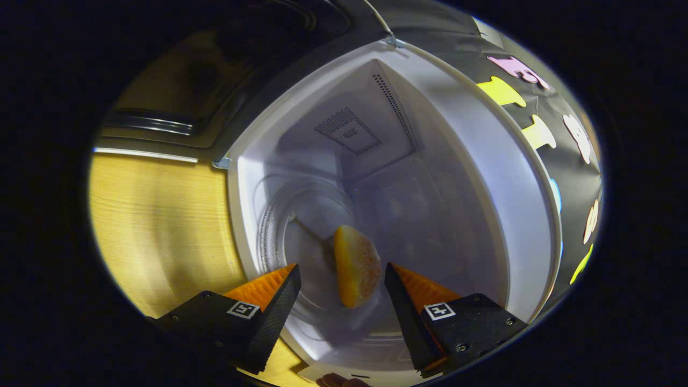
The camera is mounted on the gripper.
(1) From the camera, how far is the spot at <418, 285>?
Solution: Roughly 101 mm.
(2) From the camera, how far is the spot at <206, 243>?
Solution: Roughly 124 mm.
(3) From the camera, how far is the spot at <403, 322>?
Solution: Roughly 75 mm.
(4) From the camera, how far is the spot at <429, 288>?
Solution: Roughly 93 mm.
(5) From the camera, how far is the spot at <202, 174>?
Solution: Roughly 139 mm.
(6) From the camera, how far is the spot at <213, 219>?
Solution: Roughly 141 mm.
